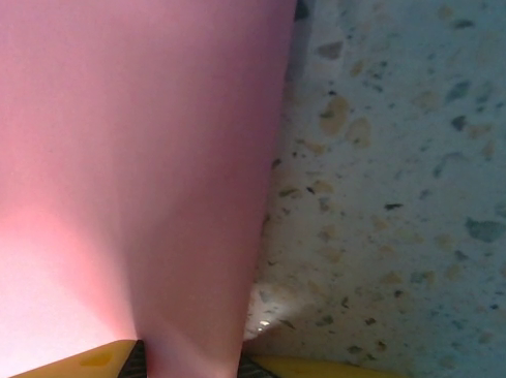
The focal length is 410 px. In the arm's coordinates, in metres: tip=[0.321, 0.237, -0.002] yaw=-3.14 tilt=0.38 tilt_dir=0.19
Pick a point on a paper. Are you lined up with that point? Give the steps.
Paper: pixel (93, 112)
Spot straight below the gripper: (204, 358)
Error right in the image ~ -0.021 m
Error up in the image ~ 0.056 m
Image right, in the arm's axes = (cos(yaw), sin(yaw)) = (cos(-3.14), sin(-3.14)) = (-1.000, -0.002)
Image up, in the arm's axes = (-sin(yaw), cos(yaw)) = (0.002, -1.000)
Move = error right * image right + error up * image up = -0.021 * (-1.000, -0.002) + 0.056 * (0.002, -1.000) = (0.021, -0.056) m
New position = tip + move = (0.321, 0.237) + (0.021, -0.056) = (0.342, 0.181) m
Distance to move = sqrt(0.021**2 + (-0.056)**2) = 0.060 m
Lined up (within 0.02 m)? 0.060 >= 0.02, so no
